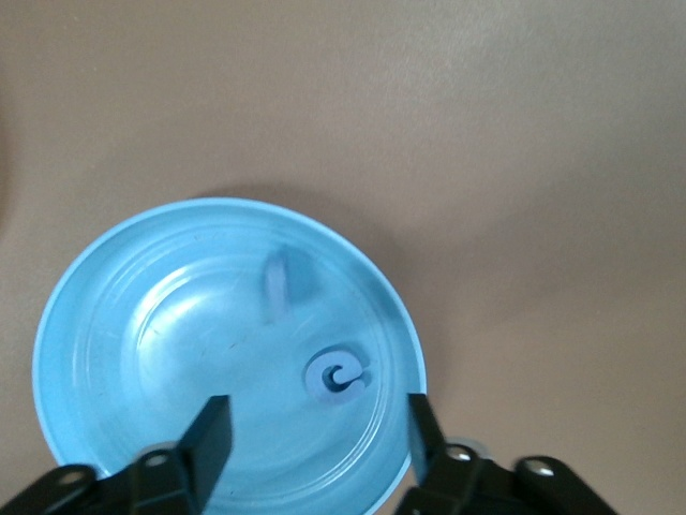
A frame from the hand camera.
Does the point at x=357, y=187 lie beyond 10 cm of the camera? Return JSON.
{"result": true}
